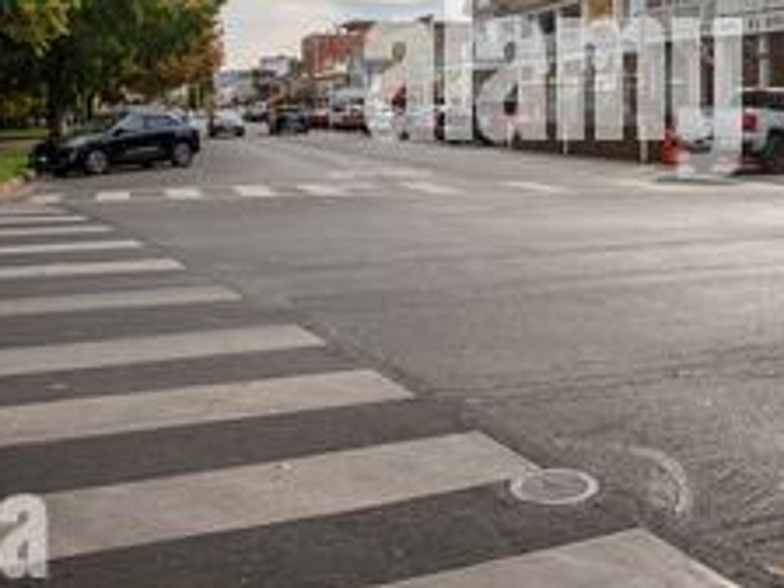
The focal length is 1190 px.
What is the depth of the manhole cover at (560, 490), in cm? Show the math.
Edge pixels: (508, 487), (600, 487)
True span ≈ 37.2 cm
Apparent span = 600 - 508 = 92 px
Distance = focal length · true span / apparent span = 1190 · 37.2 / 92 = 481.2 cm
